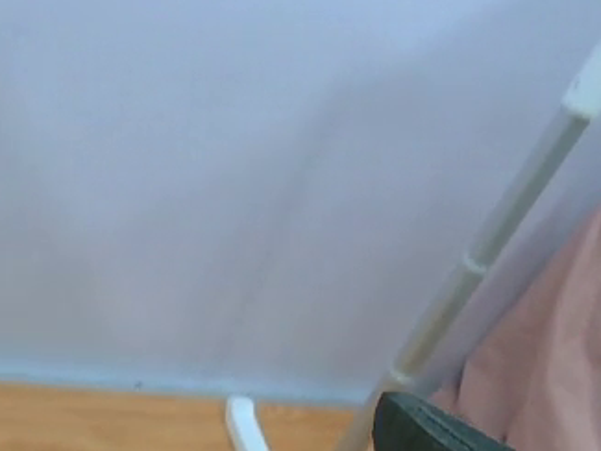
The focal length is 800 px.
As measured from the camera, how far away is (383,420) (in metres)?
0.144

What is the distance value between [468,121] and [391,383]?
0.303 metres

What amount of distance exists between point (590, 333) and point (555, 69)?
10.58 inches

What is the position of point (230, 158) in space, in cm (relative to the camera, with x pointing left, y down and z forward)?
(7.0, -6.5, 78.4)

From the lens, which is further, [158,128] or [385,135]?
[385,135]

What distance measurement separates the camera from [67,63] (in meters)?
0.678

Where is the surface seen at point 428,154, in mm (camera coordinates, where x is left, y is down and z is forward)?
(-123, -70, 855)

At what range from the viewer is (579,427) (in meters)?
0.861

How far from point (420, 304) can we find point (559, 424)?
7.97 inches

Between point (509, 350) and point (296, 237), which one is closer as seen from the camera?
point (296, 237)

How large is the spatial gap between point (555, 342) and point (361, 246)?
222 millimetres

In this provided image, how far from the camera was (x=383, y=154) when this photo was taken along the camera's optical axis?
2.748 ft

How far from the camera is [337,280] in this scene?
92.1 cm

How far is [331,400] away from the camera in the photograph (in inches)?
40.08

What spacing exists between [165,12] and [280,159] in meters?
0.192

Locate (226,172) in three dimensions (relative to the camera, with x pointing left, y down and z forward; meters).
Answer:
(0.075, -0.051, 0.794)

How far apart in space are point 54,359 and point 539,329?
0.538 m

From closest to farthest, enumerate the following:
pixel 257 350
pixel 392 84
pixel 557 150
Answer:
pixel 557 150
pixel 392 84
pixel 257 350

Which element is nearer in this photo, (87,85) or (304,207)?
(87,85)

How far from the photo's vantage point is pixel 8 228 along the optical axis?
2.466 ft

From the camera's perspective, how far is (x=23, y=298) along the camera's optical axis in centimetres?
80.4

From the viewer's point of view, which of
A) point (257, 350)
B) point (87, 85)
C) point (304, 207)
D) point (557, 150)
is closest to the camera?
point (557, 150)

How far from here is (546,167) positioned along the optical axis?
571 millimetres
